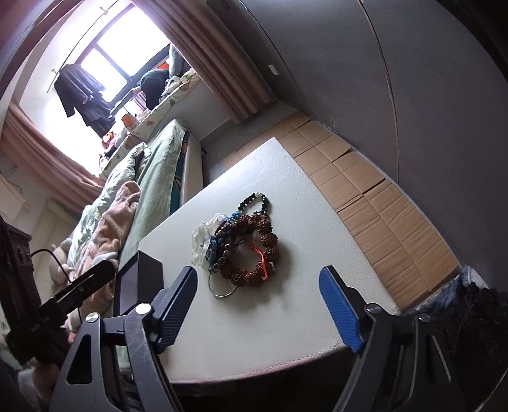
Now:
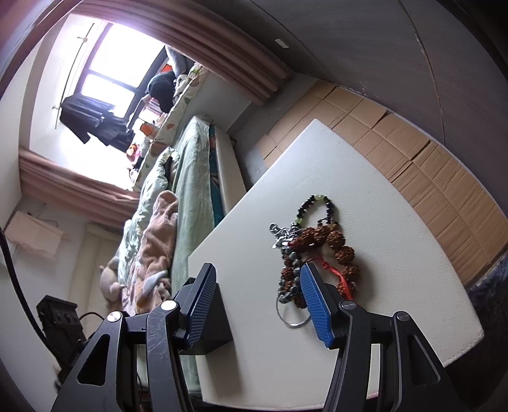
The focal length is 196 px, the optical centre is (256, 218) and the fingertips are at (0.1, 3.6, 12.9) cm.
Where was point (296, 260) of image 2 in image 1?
[229, 238]
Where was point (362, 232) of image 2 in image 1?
[289, 225]
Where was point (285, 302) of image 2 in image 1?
[213, 272]
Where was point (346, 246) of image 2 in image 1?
[271, 233]
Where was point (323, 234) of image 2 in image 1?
[254, 219]
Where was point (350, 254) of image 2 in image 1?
[272, 238]
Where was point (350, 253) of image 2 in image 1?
[272, 238]
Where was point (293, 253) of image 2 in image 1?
[228, 231]
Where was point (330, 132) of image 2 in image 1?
[282, 148]
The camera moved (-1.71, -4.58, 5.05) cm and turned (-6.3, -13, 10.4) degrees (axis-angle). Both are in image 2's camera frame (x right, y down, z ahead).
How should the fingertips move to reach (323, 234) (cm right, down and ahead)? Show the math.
In image 1: (254, 219)
Lens distortion: small
Corrected for the turn = (254, 219) rotated by (6.3, 13, -10.4) degrees = (297, 193)
Parallax in y = 193 - 234 = -41 px
Pixels from centre = 193 - 218 = -25 px
Depth = (focal length * move down - pixels from centre * move ahead) / parallax = (196 * (-4.58) - (-25) * 5.05) / (-41) = (-897.68 - (-126.25)) / (-41) = -771.43 / (-41) = 18.8 cm
Right of the camera ≈ 6.6 cm
Down from the camera ≈ 1.6 cm
Offset = (right, down, depth) - fingertips = (6.6, 1.6, 18.8) - (0.1, 3.6, 12.9) = (6.5, -2.0, 5.9) cm
If I closed now, would that point be between the fingertips? no
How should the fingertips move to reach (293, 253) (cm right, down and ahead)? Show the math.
In image 1: (228, 231)
Lens distortion: small
Corrected for the turn = (228, 231) rotated by (6.3, 13, -10.4) degrees = (273, 210)
Parallax in y = 210 - 253 = -43 px
Pixels from centre = 210 - 218 = -8 px
Depth = (focal length * move down - pixels from centre * move ahead) / parallax = (196 * (-4.58) - (-8) * 5.05) / (-43) = (-897.68 - (-40.4)) / (-43) = -857.28 / (-43) = 19.9 cm
Right of the camera = (x - centre x) * depth / focal length = (293 - 256) * 19.9 / 196 = 3.8 cm
Down from the camera = (y - centre y) * depth / focal length = (253 - 218) * 19.9 / 196 = 3.6 cm
Offset = (right, down, depth) - fingertips = (3.8, 3.6, 19.9) - (0.1, 3.6, 12.9) = (3.7, 0.0, 7.0) cm
If I closed now, would that point be between the fingertips? no
